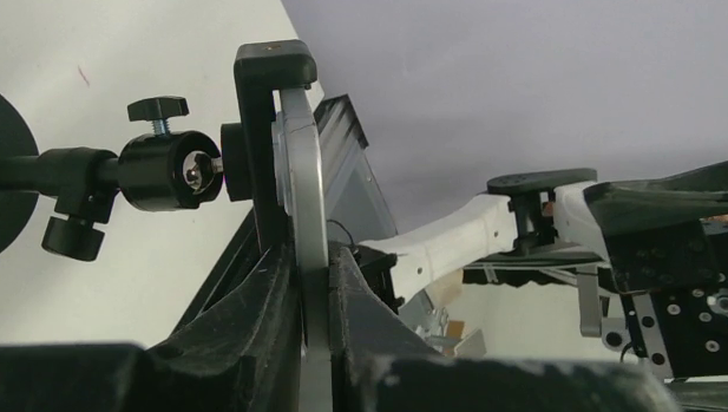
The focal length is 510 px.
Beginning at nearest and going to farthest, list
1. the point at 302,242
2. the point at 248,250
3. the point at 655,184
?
the point at 302,242
the point at 655,184
the point at 248,250

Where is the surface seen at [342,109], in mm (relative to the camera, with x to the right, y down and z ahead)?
(-33, -143, 752)

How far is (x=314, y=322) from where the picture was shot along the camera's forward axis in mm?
122

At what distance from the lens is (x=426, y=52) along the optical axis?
0.677 meters

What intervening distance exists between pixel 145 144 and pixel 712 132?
2.417 ft

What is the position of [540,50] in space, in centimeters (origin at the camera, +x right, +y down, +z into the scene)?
(21.8, -19.4, 64.4)

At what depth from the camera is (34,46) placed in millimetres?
350

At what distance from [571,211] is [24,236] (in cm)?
52.2

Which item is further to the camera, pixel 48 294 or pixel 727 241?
pixel 48 294

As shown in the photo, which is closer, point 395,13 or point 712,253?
point 712,253

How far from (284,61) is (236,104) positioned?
41.8cm

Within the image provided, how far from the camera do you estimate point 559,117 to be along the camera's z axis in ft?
2.348

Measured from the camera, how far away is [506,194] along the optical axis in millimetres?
616

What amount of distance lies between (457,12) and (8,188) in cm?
53.2

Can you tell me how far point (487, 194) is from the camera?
2.067ft

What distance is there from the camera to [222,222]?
1.699ft

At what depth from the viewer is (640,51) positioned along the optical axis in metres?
0.630

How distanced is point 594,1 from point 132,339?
59.5 centimetres

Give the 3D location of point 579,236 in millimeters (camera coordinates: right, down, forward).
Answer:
(232, 33, 565)

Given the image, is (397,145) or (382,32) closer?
(382,32)

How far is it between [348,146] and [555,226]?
1.016ft

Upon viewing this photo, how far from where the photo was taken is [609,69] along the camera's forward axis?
653 mm

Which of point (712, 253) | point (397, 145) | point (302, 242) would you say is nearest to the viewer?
point (302, 242)
